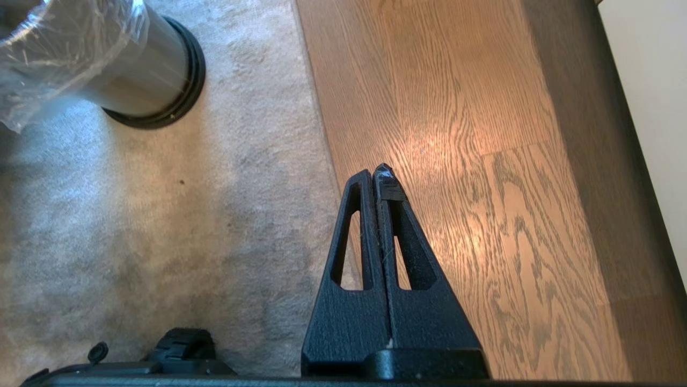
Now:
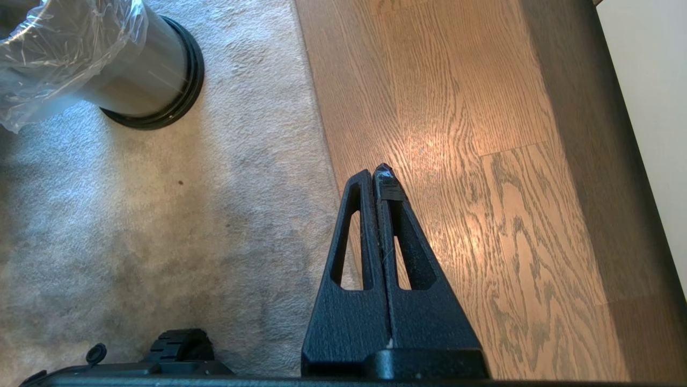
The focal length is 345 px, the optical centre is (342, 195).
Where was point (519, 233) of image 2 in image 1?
[521, 233]
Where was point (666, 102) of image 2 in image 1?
[669, 101]
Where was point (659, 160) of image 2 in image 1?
[661, 159]
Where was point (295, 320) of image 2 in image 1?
[296, 319]
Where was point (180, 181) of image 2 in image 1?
[181, 181]
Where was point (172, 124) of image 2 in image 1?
[173, 124]
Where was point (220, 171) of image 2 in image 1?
[221, 170]
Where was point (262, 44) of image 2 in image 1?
[263, 43]
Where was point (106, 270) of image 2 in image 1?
[107, 269]
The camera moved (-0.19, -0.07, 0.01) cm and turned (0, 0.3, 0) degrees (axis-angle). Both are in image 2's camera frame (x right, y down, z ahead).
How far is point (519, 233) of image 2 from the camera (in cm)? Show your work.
Same point in image 1: (521, 233)
Lens distortion: small
Without the rotation = (521, 233) rotated by (0, -0.3, 0) degrees = (519, 233)
Parallax in x = 519 - 519 = 0 px, too small to triangulate
Depth by eye ~ 62.6 cm
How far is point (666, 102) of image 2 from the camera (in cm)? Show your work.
Same point in image 1: (669, 101)
Lens distortion: too large to triangulate
Depth by eye ~ 44.8 cm
